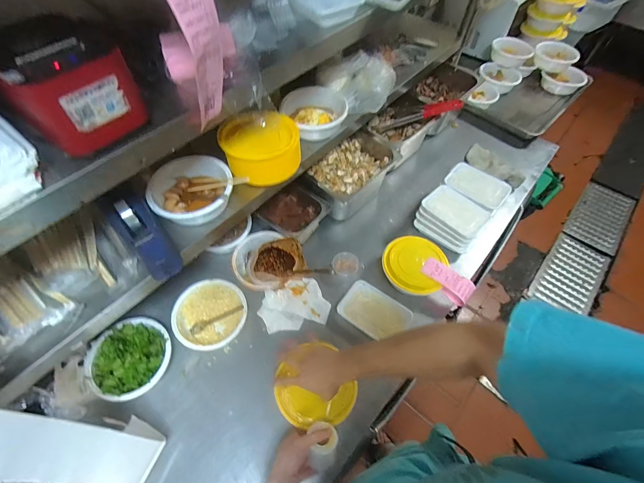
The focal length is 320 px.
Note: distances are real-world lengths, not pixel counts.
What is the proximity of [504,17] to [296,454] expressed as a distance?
5.978 feet

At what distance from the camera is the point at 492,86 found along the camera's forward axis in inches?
53.01

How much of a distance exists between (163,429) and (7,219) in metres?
0.525

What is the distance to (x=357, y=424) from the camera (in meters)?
0.690

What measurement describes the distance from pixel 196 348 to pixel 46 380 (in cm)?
31.3

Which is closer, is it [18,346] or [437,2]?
[18,346]

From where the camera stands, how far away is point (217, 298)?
771mm

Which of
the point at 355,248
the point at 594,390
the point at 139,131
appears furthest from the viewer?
the point at 355,248

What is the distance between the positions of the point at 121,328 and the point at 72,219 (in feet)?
0.863

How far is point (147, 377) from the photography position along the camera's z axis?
66.6 cm

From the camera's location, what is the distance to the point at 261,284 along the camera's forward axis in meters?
0.823

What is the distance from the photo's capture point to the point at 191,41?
1.221 ft

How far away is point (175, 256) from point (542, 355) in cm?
57.1

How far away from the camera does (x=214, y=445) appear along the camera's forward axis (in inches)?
25.87

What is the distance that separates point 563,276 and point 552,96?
0.963 m

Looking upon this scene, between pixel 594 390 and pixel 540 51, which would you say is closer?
pixel 594 390

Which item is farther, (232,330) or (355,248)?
(355,248)

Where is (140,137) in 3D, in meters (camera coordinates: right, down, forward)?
(-0.256, -0.147, 0.449)

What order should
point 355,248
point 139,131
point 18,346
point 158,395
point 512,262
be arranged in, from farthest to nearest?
1. point 512,262
2. point 355,248
3. point 158,395
4. point 18,346
5. point 139,131

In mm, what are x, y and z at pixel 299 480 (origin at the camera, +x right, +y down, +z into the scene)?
(-39, 406, 533)

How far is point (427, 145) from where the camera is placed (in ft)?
4.130

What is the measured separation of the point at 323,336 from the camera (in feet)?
2.601

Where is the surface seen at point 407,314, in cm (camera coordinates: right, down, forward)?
(20.6, 17.8, 77.0)
